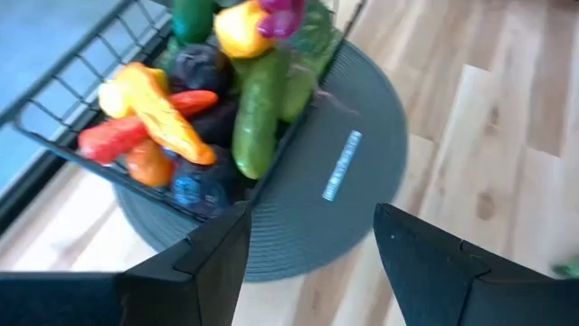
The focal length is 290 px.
Prompt: Which direction and how far sideways to align the fingertips with the grey round disc at (363,208)?
Response: 6.9 centimetres to the right

Prompt: State whether the cucumber at (261,114) appears left or right of the gripper.
Response: left

Prompt: From the jaws, how far left or right is the orange pepper at (159,108)?
Response: 12.0 centimetres to the left

Prompt: What's the forward offset of the grey round disc at (363,208) from the fingertips along the tool axis?
Response: ~19.3 centimetres

Prompt: is the small blue label at (342,163) on the gripper's right side
Reply YES or NO.
Response: YES

